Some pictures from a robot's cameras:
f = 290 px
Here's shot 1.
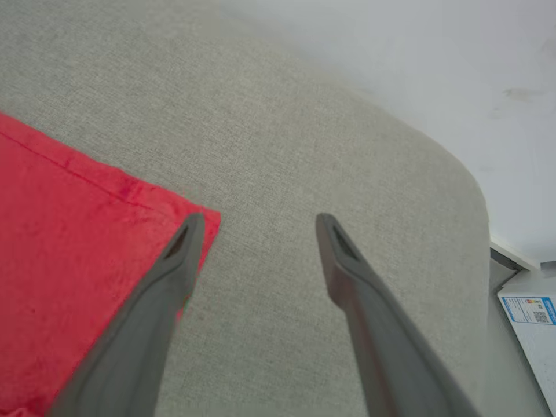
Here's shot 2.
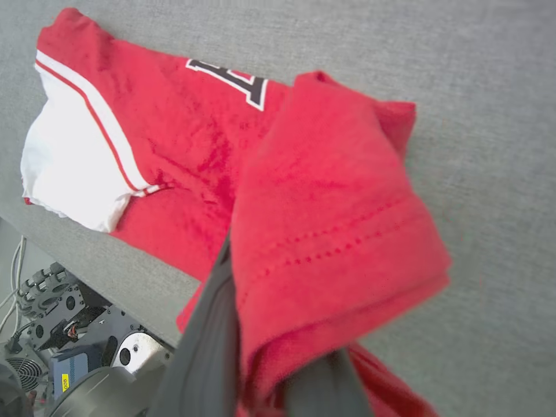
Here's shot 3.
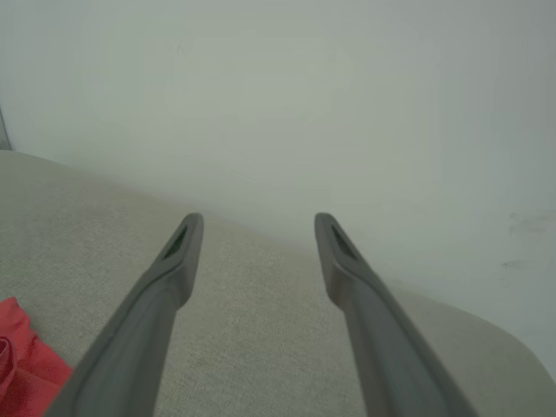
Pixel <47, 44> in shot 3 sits 65.1 centimetres from the camera.
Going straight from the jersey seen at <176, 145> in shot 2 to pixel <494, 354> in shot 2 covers 20.6 centimetres.
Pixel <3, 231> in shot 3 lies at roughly 34.9 centimetres from the camera.
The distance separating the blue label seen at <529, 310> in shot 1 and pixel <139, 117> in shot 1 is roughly 106.1 centimetres.
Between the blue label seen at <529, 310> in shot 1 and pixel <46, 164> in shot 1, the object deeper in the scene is the blue label seen at <529, 310> in shot 1.
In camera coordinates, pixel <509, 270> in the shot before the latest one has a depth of 13.5 centimetres.
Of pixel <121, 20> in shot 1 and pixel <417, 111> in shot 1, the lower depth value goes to pixel <121, 20> in shot 1.
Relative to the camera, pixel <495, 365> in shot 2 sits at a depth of 13.6 centimetres.
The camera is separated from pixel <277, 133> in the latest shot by 58.6 centimetres.
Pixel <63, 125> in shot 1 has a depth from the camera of 18.6 centimetres.
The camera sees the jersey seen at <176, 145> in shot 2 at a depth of 18.4 centimetres.
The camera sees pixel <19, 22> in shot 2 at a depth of 27.9 centimetres.
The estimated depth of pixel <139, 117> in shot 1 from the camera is 20.9 centimetres.
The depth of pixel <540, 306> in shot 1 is 77.8 centimetres.
